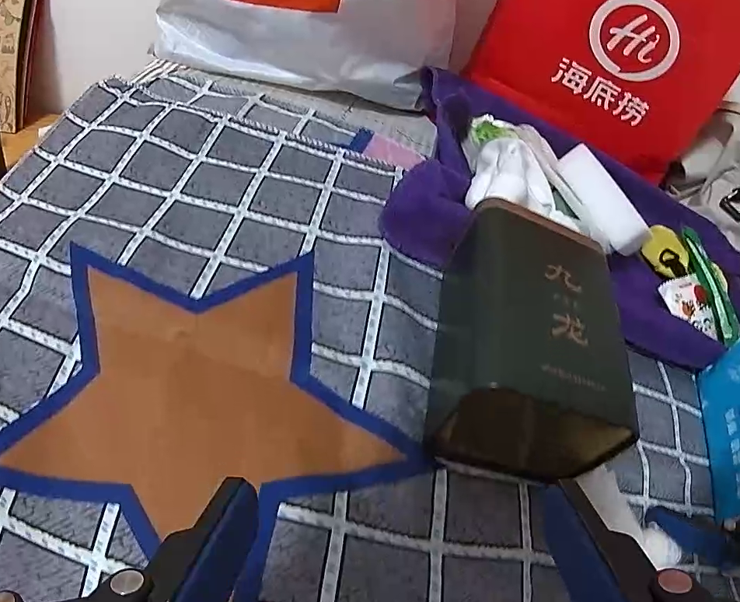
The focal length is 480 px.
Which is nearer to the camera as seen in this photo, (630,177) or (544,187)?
(544,187)

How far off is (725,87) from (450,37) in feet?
0.870

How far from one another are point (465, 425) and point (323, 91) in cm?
31.0

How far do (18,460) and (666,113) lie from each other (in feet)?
1.735

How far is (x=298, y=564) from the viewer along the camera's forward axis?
153mm

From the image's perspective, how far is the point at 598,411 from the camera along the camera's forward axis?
0.163 m

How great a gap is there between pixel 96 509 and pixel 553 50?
44.8 cm

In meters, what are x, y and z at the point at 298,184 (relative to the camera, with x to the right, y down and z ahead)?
(-0.044, -0.072, 0.288)

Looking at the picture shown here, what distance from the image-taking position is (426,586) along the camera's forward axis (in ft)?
0.526

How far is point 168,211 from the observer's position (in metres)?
0.245

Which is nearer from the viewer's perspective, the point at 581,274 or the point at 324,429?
the point at 324,429

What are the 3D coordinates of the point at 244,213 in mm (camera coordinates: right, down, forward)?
(-71, -50, 262)

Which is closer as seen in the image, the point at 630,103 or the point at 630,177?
the point at 630,103

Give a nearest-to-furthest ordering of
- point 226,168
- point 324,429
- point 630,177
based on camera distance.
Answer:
point 324,429 → point 226,168 → point 630,177

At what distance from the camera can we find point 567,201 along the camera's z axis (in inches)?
12.09

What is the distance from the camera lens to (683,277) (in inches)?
12.80

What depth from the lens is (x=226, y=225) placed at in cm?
25.2

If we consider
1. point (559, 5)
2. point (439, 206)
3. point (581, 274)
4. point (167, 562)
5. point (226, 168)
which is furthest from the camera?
point (559, 5)

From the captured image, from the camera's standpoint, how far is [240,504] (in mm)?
97

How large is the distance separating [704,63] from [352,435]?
43.5cm

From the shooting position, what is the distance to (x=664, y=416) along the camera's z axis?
26.1 centimetres

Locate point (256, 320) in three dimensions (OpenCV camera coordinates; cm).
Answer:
(-5.3, 0.8, 21.8)

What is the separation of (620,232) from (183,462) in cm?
29.9
